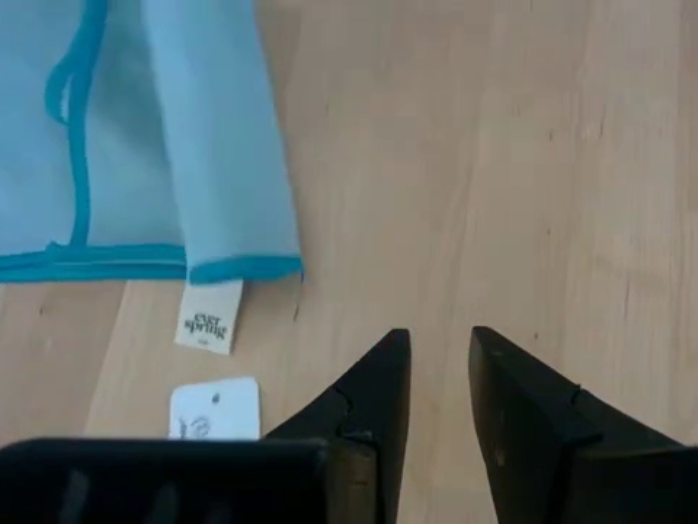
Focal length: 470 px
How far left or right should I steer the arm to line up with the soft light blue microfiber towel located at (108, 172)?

14.1 centimeters to the left

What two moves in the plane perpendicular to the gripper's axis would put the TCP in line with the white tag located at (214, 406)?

8.4 centimeters to the left, 6.2 centimeters down

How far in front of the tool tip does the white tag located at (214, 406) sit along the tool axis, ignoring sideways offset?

6.1 centimeters

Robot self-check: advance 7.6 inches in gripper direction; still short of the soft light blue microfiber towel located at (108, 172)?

nope

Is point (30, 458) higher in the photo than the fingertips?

nope

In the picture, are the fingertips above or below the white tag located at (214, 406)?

above

